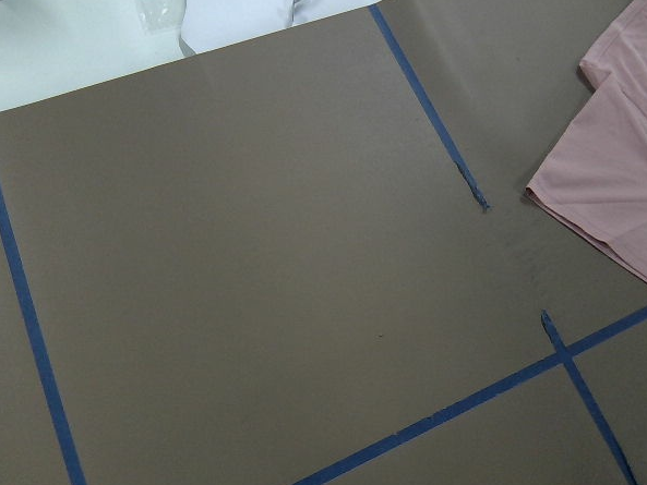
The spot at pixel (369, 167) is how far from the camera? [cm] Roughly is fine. 50
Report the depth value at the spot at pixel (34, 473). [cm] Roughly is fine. 39
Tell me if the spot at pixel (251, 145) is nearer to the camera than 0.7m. Yes
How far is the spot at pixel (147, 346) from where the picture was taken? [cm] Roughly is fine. 42
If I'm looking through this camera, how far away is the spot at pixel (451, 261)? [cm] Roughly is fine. 48
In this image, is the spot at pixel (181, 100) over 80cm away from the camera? No
